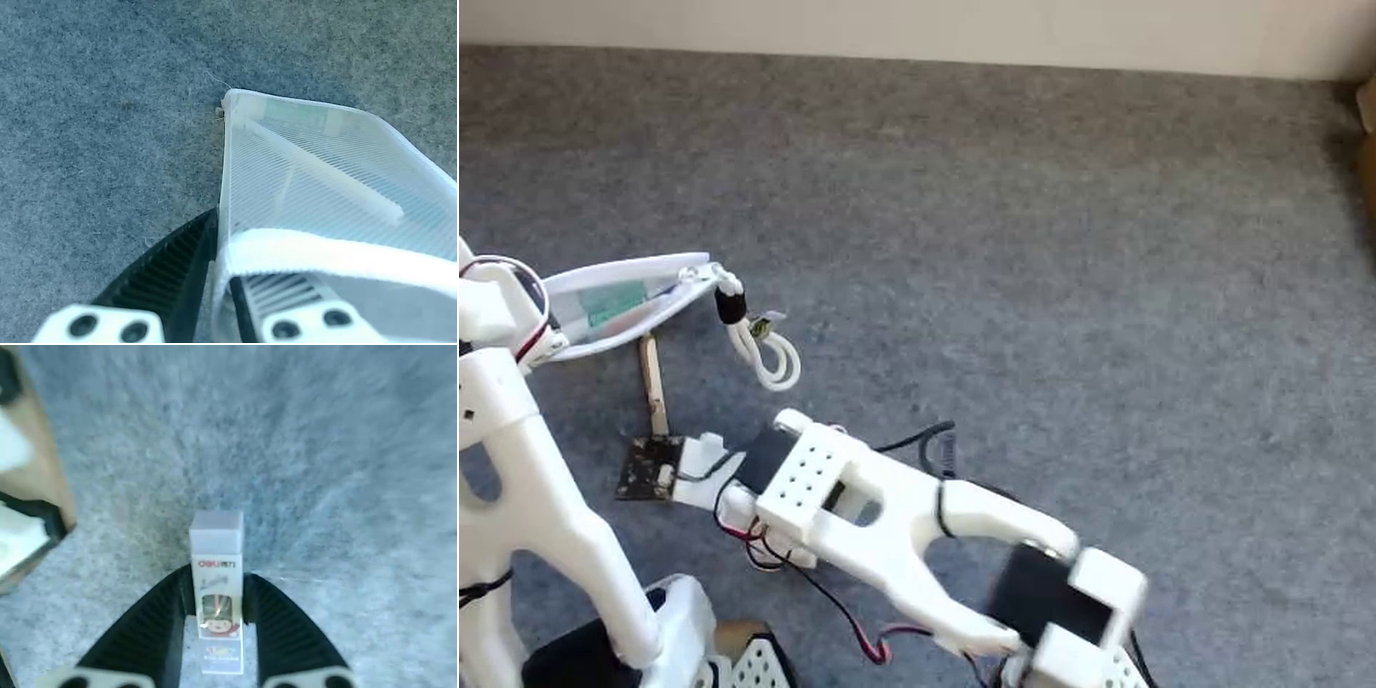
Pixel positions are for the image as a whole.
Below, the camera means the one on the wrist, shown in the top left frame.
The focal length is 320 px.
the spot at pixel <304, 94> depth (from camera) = 26.8 cm
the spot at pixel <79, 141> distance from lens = 26.2 cm
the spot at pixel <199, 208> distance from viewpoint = 26.5 cm
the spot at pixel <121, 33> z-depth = 26.4 cm
